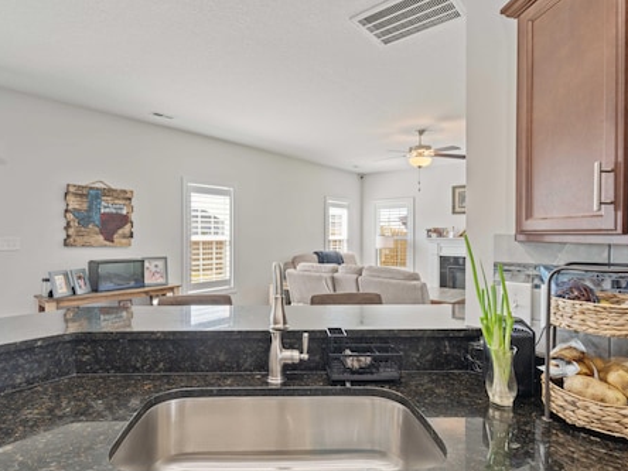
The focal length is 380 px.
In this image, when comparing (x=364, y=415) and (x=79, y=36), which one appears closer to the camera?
(x=364, y=415)

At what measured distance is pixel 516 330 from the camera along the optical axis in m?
1.21

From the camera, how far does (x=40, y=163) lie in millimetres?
3516

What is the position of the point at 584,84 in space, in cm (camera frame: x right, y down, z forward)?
(65, -37, 98)

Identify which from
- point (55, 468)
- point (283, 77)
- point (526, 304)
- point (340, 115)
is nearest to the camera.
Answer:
point (55, 468)

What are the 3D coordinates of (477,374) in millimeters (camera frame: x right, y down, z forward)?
(549, 470, 1353)

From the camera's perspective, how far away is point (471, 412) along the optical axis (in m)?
1.05

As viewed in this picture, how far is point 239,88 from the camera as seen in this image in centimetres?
339

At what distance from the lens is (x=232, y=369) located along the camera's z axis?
130 centimetres

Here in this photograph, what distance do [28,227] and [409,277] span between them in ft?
12.7

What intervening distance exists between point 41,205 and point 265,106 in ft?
7.84

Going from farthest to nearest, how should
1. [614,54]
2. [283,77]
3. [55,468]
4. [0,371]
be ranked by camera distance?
[283,77] → [0,371] → [614,54] → [55,468]

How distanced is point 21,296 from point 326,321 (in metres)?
3.36

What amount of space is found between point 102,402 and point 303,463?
0.60 m

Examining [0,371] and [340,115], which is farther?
[340,115]

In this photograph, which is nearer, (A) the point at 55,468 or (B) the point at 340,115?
(A) the point at 55,468

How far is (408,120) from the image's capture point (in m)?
4.43

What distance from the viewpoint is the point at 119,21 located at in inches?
89.8

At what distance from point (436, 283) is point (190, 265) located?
4354mm

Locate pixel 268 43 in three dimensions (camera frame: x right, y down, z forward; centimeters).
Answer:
(-32, -132, 261)

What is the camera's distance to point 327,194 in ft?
24.2

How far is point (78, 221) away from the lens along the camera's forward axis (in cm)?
377

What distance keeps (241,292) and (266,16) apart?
4.01 metres
